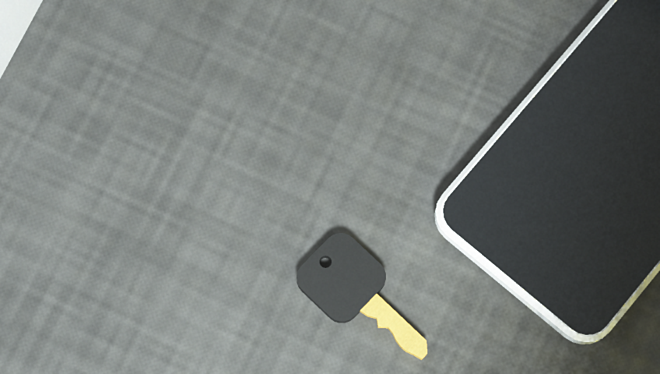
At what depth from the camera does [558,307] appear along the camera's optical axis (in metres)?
0.482

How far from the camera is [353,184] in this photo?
19.64 inches

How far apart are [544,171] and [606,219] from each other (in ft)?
0.083

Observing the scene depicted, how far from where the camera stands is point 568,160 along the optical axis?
494 mm

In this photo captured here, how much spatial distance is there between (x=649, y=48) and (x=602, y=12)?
0.020 metres

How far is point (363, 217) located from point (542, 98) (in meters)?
0.071

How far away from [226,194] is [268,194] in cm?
1.4

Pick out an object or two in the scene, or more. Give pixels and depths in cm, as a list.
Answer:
- key [354, 289]: 48.7 cm

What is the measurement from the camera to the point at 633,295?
484mm

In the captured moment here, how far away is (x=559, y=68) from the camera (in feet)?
1.645

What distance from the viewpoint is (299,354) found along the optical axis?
0.485 meters

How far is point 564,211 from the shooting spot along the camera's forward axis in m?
0.490

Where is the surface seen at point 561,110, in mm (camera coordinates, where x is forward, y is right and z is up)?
(498, 76, 25)

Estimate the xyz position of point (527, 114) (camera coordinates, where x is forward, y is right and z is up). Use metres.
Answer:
(0.497, 0.065, 0.024)

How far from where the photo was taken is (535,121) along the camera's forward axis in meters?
0.497
